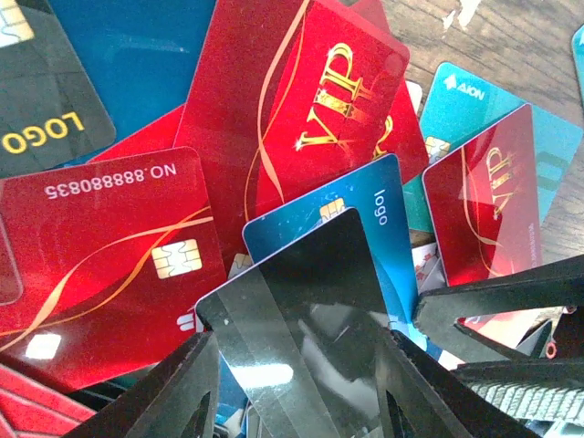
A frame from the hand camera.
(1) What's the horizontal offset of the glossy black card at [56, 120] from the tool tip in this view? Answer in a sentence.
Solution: The side-to-side move that centers the gripper on the glossy black card at [56, 120] is 5.0 cm to the left.
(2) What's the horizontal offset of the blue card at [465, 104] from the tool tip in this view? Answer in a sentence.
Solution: The side-to-side move that centers the gripper on the blue card at [465, 104] is 5.5 cm to the right.
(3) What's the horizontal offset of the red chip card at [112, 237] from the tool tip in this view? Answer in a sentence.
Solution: The side-to-side move that centers the gripper on the red chip card at [112, 237] is 4.3 cm to the left.
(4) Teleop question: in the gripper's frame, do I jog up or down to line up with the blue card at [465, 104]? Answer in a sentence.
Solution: For pointing at the blue card at [465, 104], the required vertical shift in gripper coordinates is up.
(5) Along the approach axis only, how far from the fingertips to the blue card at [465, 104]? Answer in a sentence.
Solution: To be level with the blue card at [465, 104], the gripper must still advance 5.1 cm.
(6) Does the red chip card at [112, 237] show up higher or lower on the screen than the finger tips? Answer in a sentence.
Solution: The red chip card at [112, 237] is higher in the picture.
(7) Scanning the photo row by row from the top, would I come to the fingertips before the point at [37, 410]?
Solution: Yes.
